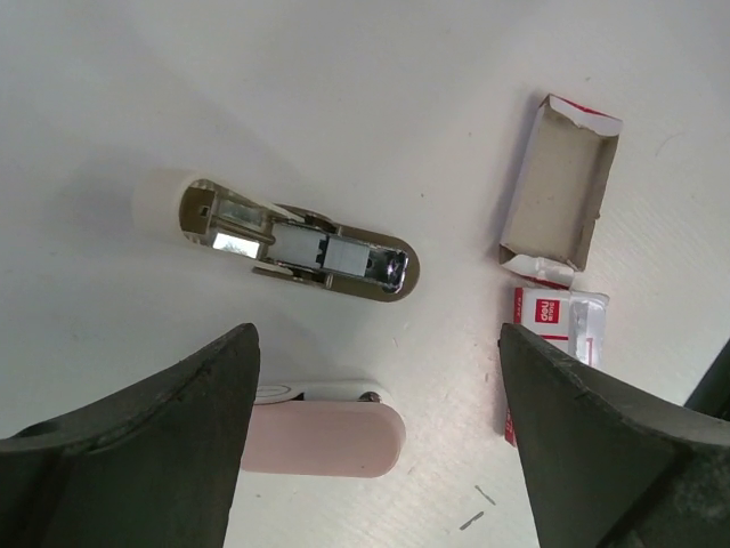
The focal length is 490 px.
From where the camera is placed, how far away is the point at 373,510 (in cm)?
20.7

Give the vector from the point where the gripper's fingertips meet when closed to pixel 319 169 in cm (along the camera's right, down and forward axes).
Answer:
(-2.3, -6.2, 5.8)

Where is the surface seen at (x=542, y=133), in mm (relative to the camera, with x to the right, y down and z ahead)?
(80, -64, 219)

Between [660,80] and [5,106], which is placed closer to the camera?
[5,106]

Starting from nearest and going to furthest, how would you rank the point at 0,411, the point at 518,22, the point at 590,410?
the point at 590,410
the point at 0,411
the point at 518,22

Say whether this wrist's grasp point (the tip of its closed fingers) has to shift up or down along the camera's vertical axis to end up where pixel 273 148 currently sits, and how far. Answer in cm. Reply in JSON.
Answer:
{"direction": "up", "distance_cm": 7.0}

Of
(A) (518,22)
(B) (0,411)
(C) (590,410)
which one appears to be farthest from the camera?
(A) (518,22)

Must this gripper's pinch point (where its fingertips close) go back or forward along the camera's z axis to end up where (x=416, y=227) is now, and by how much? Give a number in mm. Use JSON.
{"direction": "forward", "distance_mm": 64}

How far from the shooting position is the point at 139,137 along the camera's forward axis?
0.650 feet

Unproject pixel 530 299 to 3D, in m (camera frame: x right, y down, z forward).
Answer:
(0.070, 0.011, 0.206)

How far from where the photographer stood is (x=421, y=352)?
0.694 ft

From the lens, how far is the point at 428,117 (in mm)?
215

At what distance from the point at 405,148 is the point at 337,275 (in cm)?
6.5

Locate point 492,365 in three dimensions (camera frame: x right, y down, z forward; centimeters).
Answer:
(5.7, 4.1, 21.6)

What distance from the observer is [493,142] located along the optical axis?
219mm

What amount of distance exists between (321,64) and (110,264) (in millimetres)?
118

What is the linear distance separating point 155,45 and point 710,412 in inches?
12.12

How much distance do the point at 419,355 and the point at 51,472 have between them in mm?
166

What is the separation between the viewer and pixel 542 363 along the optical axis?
0.109 metres

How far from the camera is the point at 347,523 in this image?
0.674 ft

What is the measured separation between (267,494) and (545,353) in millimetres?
141

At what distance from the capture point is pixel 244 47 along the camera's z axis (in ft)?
0.671

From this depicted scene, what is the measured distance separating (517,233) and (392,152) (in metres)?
0.066

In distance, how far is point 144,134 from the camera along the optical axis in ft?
0.651

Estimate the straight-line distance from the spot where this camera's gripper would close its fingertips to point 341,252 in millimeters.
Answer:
50

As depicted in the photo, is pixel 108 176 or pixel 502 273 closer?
pixel 108 176

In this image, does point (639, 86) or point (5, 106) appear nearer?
point (5, 106)
